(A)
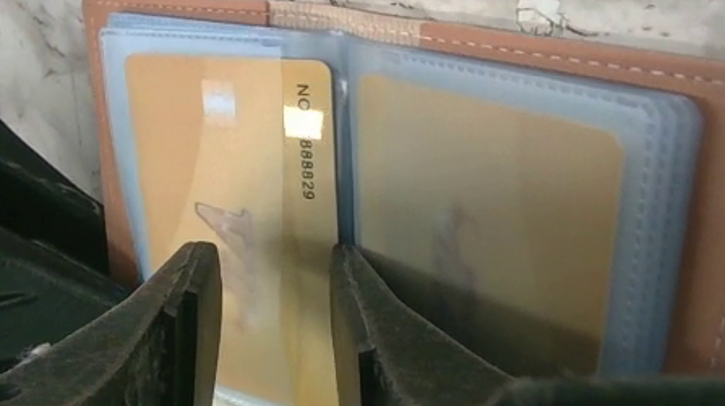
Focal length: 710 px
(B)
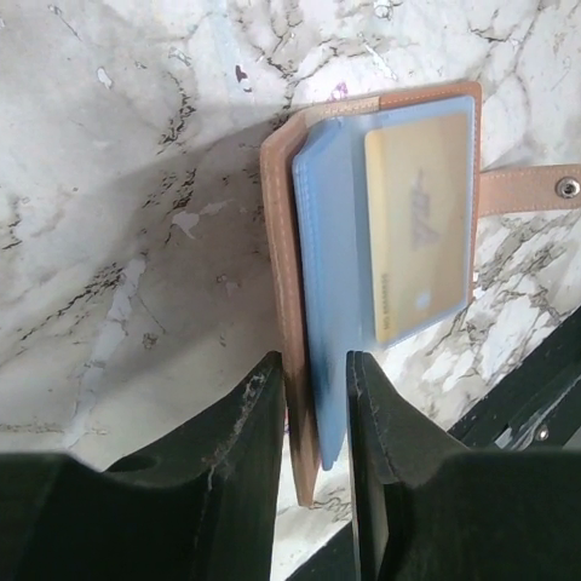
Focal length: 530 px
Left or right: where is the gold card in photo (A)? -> left
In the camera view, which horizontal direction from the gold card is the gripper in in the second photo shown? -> left
